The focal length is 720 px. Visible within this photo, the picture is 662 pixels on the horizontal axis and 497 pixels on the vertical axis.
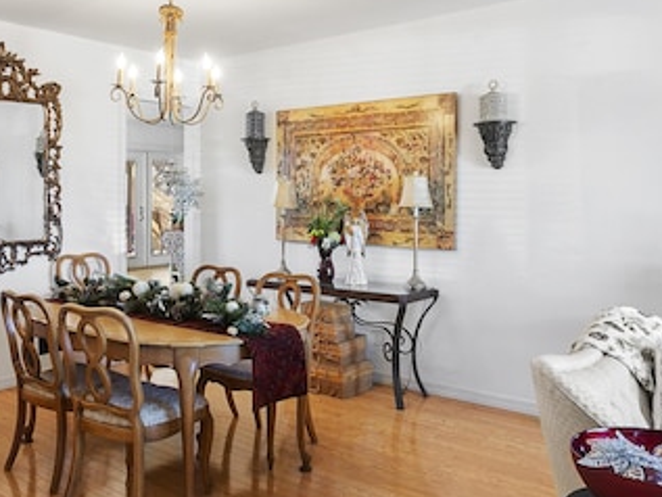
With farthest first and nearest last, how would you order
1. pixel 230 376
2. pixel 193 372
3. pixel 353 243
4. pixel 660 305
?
pixel 353 243 → pixel 660 305 → pixel 230 376 → pixel 193 372

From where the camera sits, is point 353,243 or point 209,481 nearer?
point 209,481

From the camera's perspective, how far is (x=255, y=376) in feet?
10.1

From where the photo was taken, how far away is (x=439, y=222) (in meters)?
5.04

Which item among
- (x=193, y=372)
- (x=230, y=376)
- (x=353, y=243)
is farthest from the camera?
(x=353, y=243)

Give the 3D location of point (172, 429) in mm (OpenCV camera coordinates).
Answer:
(-655, 745, 2882)

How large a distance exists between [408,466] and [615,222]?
190 centimetres

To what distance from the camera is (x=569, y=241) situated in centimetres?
456

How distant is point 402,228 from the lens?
520 cm

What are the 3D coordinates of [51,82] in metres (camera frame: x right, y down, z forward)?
(-2.01, -1.19, 5.02)

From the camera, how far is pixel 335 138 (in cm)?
548

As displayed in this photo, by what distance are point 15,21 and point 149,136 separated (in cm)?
366

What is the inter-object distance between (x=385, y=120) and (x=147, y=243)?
419 centimetres

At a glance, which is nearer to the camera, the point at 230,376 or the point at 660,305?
the point at 230,376

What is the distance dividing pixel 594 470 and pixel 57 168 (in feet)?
14.6

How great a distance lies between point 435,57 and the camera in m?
5.03

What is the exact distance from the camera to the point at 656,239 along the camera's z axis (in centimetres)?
427

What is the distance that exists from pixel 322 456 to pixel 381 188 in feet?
7.18

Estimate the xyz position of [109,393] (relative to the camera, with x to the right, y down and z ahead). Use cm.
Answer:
(-90, 59, 283)

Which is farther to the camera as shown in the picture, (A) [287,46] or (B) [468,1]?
(A) [287,46]

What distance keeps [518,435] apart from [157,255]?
18.0 feet

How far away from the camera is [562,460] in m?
2.15

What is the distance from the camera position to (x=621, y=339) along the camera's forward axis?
2750mm
